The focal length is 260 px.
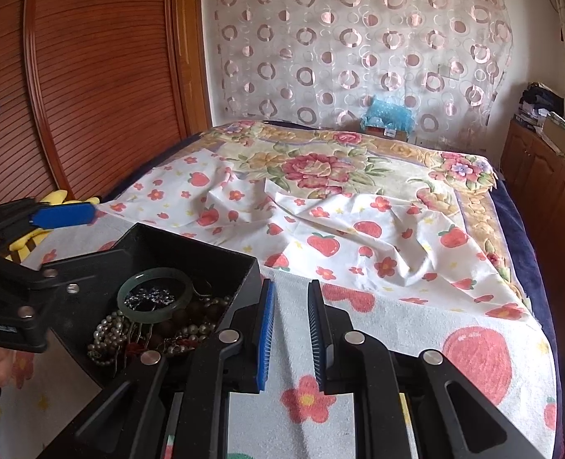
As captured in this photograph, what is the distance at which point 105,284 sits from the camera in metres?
0.18

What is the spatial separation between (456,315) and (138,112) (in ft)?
3.93

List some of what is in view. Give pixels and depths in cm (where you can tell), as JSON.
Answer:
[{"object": "bangle", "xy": [124, 302]}, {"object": "wooden wardrobe", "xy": [98, 82], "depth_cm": 64.6}, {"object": "box", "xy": [193, 252], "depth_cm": 18.9}]

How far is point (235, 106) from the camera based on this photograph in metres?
2.00

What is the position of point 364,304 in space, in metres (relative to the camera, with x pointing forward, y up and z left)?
(0.197, -0.062, -0.068)

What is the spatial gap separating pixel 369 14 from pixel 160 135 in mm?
1546

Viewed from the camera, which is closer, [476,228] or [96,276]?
[96,276]

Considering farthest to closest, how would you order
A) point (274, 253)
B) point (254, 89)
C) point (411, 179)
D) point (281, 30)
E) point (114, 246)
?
point (254, 89) → point (281, 30) → point (411, 179) → point (274, 253) → point (114, 246)

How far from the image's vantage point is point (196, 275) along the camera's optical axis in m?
0.21

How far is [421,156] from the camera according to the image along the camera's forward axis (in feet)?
3.25

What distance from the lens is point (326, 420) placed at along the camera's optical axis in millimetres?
129

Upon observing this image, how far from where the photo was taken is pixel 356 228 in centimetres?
67.3

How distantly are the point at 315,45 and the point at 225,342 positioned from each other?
1959 millimetres

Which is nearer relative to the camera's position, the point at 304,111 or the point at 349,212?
the point at 349,212

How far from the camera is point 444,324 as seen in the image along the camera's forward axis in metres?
0.17

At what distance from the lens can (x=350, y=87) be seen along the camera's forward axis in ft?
5.25

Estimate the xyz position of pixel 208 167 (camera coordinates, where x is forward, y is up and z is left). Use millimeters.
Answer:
(935, 237, 284)

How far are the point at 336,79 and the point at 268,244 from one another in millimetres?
1613
